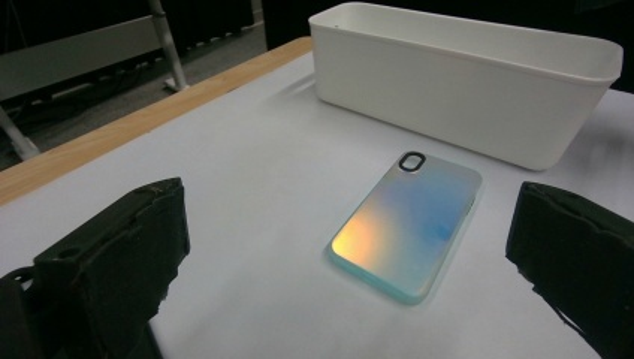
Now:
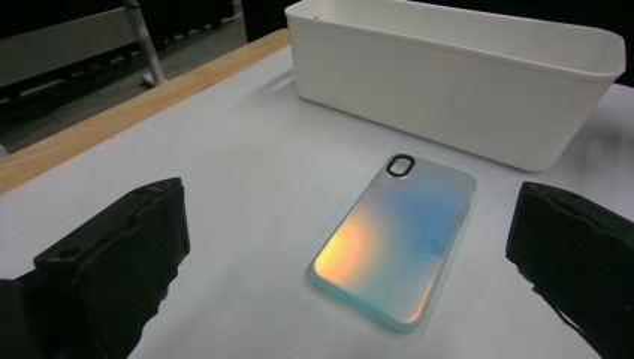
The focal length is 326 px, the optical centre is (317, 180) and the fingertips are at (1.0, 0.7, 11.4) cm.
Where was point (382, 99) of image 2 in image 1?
[396, 101]
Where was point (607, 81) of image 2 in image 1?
[603, 86]
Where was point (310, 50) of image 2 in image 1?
[331, 56]
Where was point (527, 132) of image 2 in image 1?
[529, 132]
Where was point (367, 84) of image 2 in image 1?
[382, 87]
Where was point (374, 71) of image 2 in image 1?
[390, 75]
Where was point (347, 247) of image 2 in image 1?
[362, 230]
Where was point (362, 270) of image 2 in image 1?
[375, 251]
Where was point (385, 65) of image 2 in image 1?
[399, 70]
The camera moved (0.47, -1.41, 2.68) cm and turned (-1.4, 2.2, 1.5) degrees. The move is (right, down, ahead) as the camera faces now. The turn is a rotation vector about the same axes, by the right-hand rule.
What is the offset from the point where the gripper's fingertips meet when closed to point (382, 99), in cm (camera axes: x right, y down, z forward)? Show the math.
Same point in image 1: (396, 101)
Lens distortion: small
With the camera's turn undone = (396, 101) rotated by (1.4, -2.2, -1.5) degrees = (381, 91)
Parallax in y = 91 - 99 = -8 px, too small to triangulate
Estimated depth: about 31.2 cm
Right of the camera = (x - centre x) * depth / focal length = (382 - 317) * 31.2 / 326 = 6.2 cm
Down from the camera = (y - centre y) * depth / focal length = (99 - 180) * 31.2 / 326 = -7.8 cm
From the fingertips = (right, down, depth) - fingertips = (6.2, -7.8, 31.2) - (1.0, 0.7, 11.4) = (5.2, -8.5, 19.8) cm
Between the fingers? no
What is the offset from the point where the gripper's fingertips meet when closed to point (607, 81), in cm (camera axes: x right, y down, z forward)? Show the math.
Same point in image 1: (603, 86)
Lens distortion: small
With the camera's turn undone = (603, 86) rotated by (1.4, -2.2, -1.5) degrees = (581, 73)
Parallax in x = 581 - 607 = -26 px
Pixels from centre = 581 - 317 = 264 px
Depth = (focal length * move right - pixels from centre * move ahead) / parallax = (326 * 0.47 - 264 * 2.68) / (-26) = (153.22 - 707.52) / (-26) = -554.3 / (-26) = 21.3 cm
Right of the camera: about 19.2 cm
Down from the camera: about -6.5 cm
From the fingertips = (right, down, depth) - fingertips = (19.2, -6.5, 21.3) - (1.0, 0.7, 11.4) = (18.2, -7.2, 9.9) cm
Between the fingers? no
